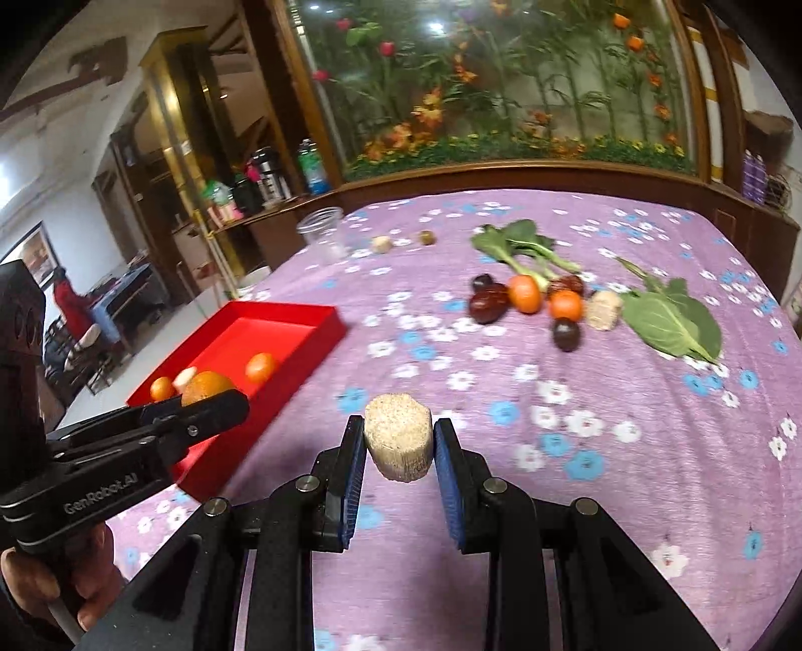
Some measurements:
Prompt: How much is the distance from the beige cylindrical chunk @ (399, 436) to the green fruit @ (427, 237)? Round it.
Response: 41cm.

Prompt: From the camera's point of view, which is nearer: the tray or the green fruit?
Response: The tray.

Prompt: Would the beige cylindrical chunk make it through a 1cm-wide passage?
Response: No.

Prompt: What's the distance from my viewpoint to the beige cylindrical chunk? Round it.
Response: 11cm.

